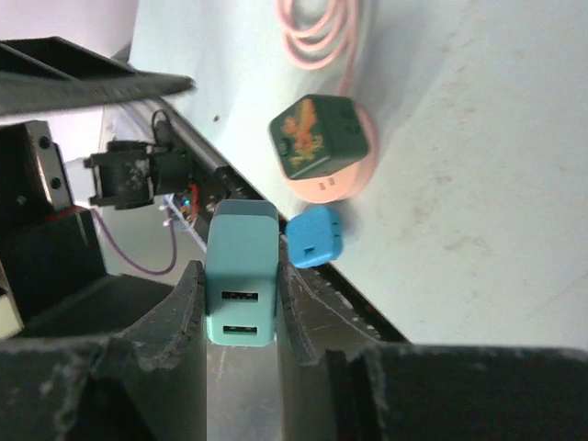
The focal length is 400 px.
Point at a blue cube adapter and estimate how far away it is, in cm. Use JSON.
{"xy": [242, 252], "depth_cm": 14.0}
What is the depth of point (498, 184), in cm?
29.5
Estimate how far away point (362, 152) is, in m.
0.330
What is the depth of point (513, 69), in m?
0.276
